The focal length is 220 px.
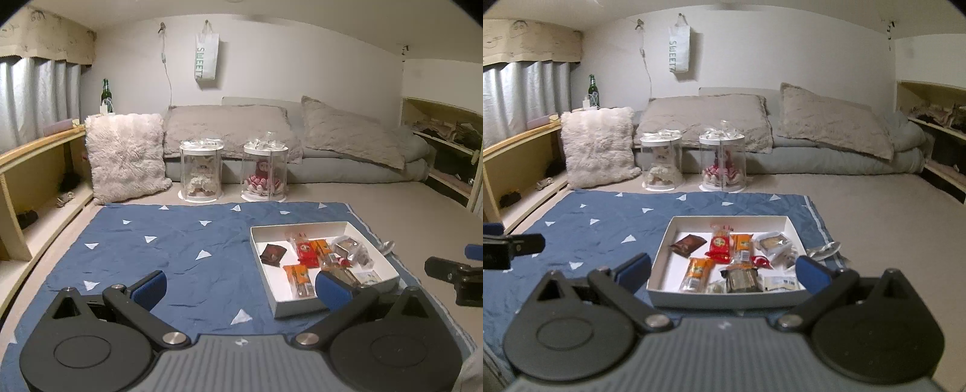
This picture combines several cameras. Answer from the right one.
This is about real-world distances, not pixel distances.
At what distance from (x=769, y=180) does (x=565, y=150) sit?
0.966 metres

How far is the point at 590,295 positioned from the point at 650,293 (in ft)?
1.097

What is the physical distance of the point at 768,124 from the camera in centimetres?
111.5

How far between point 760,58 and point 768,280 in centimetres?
127.9

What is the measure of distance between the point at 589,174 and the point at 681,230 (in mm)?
569

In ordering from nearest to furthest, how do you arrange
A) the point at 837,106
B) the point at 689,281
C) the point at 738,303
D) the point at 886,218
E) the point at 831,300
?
the point at 831,300, the point at 738,303, the point at 689,281, the point at 886,218, the point at 837,106

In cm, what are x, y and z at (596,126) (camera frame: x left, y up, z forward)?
(57.7, 35.0, 84.7)

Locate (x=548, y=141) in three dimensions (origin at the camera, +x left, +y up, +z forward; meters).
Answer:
(1.014, 0.363, 0.957)

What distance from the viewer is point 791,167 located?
3.537ft

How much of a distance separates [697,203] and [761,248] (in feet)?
1.068

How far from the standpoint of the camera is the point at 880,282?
2.73 inches

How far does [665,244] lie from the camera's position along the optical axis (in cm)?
52.5

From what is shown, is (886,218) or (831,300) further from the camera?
(886,218)

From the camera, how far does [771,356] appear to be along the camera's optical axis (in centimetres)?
4.4

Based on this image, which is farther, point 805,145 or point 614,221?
point 805,145

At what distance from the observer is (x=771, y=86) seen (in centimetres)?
124.1

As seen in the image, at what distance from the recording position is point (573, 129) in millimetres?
795

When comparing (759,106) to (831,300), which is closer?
(831,300)

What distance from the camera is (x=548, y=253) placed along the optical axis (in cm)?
47.7

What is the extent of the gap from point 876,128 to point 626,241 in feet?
4.476

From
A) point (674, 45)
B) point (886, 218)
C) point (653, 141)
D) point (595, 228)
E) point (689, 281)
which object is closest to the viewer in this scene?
point (689, 281)

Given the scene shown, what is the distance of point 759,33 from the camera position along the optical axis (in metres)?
1.070

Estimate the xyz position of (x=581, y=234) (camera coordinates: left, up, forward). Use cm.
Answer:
(43.7, -9.2, 58.1)
